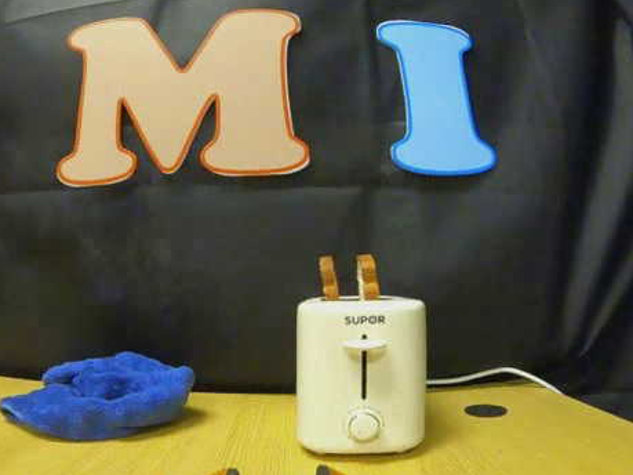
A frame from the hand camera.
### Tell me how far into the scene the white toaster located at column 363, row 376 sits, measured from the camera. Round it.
Depth: 40 centimeters.

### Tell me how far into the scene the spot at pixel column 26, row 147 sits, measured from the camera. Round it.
Depth: 60 centimeters.

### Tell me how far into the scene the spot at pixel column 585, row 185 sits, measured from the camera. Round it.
Depth: 63 centimeters.

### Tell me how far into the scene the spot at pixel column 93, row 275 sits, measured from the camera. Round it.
Depth: 62 centimeters.

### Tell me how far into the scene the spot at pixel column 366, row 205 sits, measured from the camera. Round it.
Depth: 66 centimeters.

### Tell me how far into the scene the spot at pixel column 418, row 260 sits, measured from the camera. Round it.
Depth: 65 centimeters.

